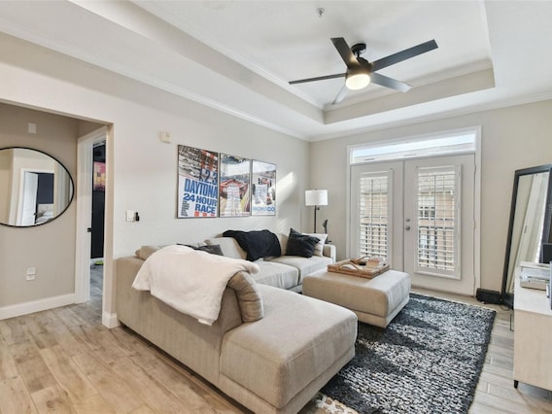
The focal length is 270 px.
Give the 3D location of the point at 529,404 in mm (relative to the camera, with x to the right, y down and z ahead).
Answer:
(1615, 1263, 1763)

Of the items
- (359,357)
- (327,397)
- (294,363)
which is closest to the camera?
(294,363)

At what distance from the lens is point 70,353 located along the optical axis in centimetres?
225

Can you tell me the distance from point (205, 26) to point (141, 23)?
57cm

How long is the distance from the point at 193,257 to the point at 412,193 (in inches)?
144

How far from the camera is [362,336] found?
257cm

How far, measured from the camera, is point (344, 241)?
509cm

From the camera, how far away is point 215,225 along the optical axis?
3.78 m

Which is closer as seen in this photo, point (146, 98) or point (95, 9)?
point (95, 9)

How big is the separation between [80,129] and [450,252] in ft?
17.5

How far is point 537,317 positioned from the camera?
1776mm

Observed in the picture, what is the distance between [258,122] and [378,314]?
3.27 metres

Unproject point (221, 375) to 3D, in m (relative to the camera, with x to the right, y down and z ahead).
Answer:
(-0.34, 1.05, 1.69)

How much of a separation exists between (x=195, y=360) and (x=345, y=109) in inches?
158

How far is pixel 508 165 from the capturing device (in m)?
3.63

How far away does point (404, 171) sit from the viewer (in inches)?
173

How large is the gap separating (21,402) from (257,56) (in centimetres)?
354

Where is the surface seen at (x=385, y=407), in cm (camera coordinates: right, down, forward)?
(67, 123, 168)

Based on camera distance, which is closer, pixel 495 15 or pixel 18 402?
pixel 18 402

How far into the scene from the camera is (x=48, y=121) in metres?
3.24

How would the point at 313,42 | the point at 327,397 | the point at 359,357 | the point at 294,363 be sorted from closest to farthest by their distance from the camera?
the point at 294,363 < the point at 327,397 < the point at 359,357 < the point at 313,42

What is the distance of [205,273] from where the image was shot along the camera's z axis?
1.77 meters

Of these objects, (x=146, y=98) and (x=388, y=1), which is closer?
(x=388, y=1)
